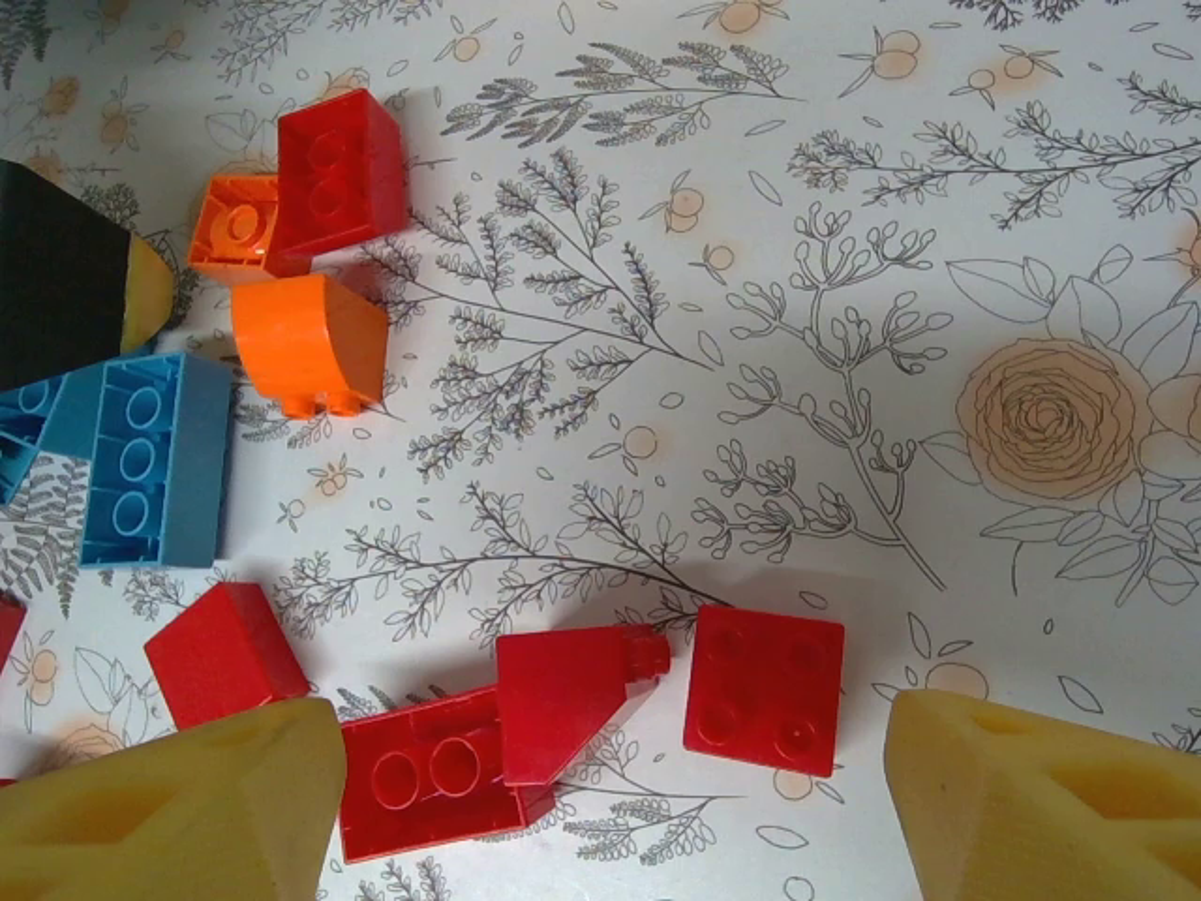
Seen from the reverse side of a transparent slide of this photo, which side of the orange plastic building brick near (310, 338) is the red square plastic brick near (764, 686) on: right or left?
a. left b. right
a
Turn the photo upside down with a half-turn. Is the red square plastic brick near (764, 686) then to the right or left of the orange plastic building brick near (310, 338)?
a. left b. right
a
